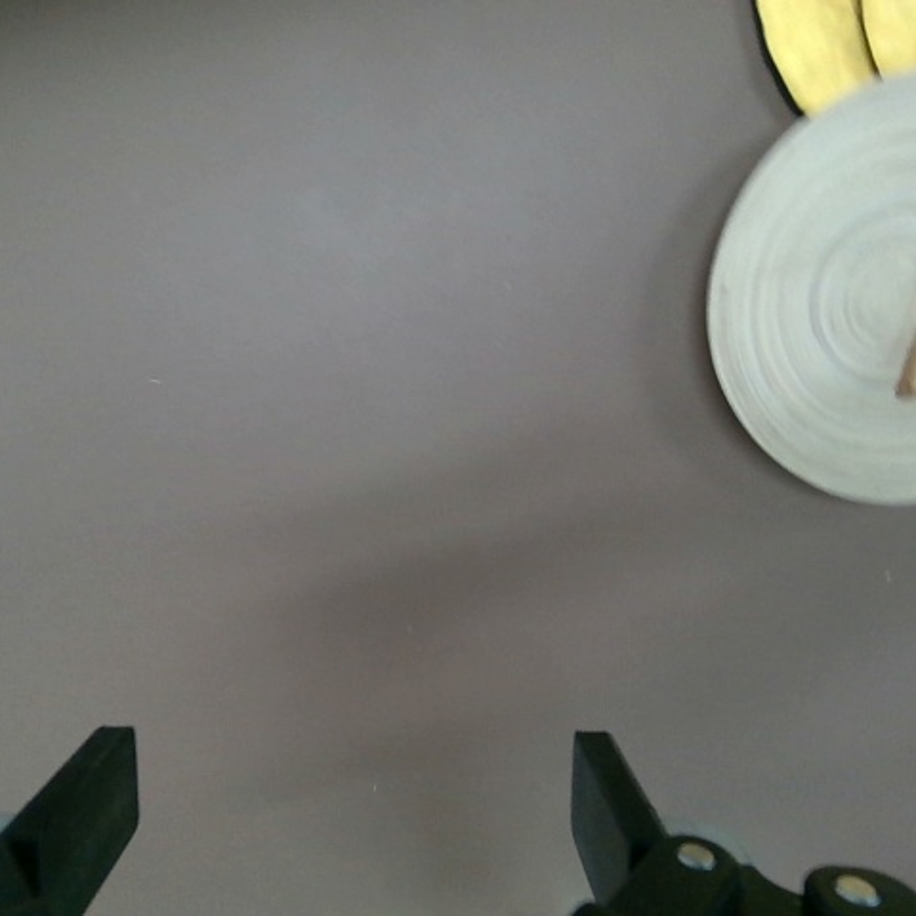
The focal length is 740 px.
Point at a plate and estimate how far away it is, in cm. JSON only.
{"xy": [842, 224], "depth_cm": 51.8}
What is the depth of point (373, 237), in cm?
54.2
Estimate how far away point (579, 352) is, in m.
0.556
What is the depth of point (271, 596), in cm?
59.5
